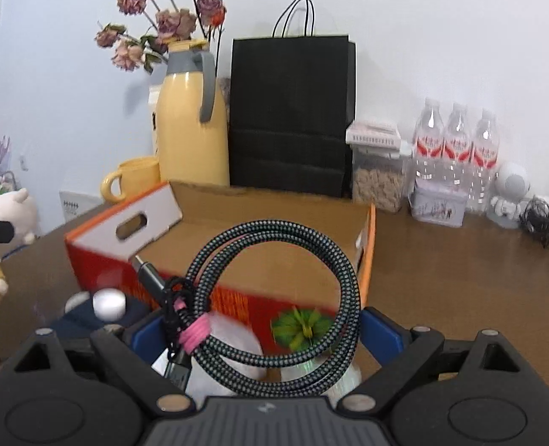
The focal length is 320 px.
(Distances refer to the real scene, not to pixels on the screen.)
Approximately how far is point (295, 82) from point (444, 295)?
1.506ft

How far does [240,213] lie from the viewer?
1.582 ft

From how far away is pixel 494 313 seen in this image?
30.3 centimetres

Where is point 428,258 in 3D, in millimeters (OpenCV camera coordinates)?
(227, 50, 423)

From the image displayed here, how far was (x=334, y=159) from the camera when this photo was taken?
0.592 m

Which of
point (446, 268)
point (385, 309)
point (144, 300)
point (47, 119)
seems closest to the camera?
point (144, 300)

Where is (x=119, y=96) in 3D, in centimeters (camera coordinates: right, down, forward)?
(-49.8, -41.4, 87.4)

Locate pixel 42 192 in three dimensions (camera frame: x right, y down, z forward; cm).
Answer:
(-116.3, -16.8, 126.4)

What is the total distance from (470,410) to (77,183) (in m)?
1.380

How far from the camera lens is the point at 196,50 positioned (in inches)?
19.46

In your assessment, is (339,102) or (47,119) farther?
(47,119)

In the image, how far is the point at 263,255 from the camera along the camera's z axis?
16.73 inches

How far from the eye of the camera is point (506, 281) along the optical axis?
36.2cm

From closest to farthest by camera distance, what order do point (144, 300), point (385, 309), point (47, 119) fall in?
point (144, 300) → point (385, 309) → point (47, 119)

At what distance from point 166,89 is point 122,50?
17.0 centimetres

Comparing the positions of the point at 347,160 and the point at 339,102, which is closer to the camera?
the point at 339,102

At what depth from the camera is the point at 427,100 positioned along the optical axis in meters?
0.556

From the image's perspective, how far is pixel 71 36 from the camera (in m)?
0.847

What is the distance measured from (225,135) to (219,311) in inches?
16.12

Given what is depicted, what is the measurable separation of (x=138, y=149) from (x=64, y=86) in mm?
495

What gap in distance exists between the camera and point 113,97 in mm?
884

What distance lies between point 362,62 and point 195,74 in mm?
350
